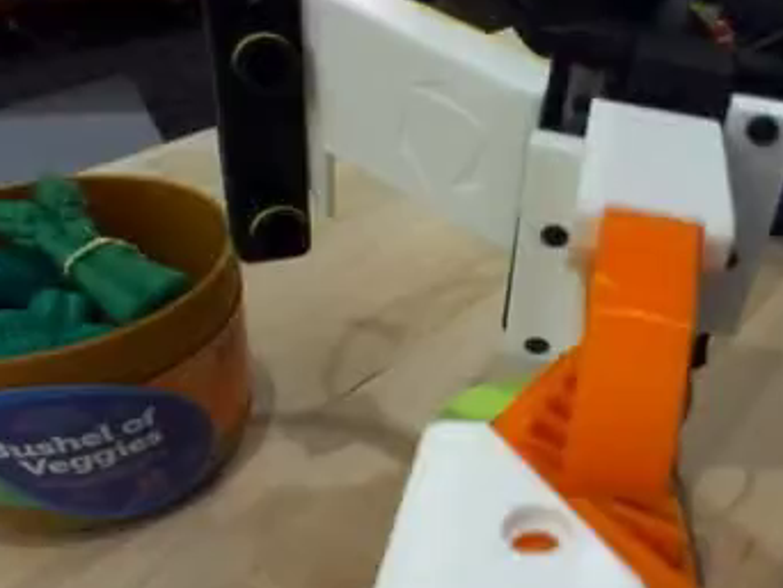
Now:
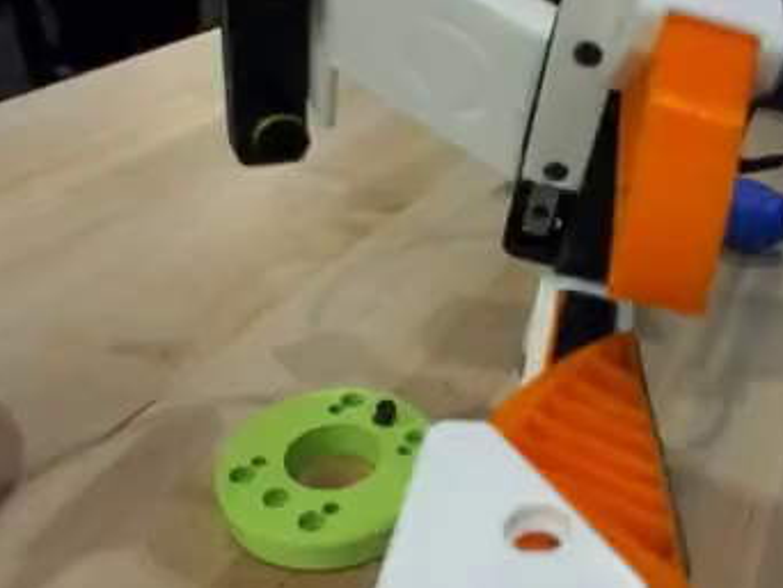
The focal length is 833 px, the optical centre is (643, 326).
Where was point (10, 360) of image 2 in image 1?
[270, 323]
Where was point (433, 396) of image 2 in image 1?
hidden
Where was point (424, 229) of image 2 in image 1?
hidden
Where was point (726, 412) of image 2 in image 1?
out of view
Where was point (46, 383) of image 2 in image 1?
[297, 345]
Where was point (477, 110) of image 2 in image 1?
moved
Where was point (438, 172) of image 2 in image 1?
hidden
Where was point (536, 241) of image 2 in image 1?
moved
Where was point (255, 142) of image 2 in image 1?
moved
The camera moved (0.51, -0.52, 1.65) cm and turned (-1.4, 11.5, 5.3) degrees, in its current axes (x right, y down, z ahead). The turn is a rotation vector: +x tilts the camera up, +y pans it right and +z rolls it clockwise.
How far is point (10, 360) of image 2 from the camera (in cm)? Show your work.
Match in image 1: (270, 323)
Lens distortion: small
With the camera's turn undone = (270, 323) rotated by (1.4, -11.5, -5.3) degrees = (47, 348)
Shift in x = 47 − 10 = 37 px
Pixels from centre = 47 − 643 = -596 px
Depth = (focal length × move right − pixels from centre × move ahead) / shift = (833 × 0.51 − (-596) × 1.65) / 37 = (424.83 − (-983.4)) / 37 = 1408.23 / 37 = 38.1 cm
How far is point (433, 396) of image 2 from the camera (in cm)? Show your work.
Match in image 1: hidden, so can't triangulate
Depth ≈ 39.9 cm
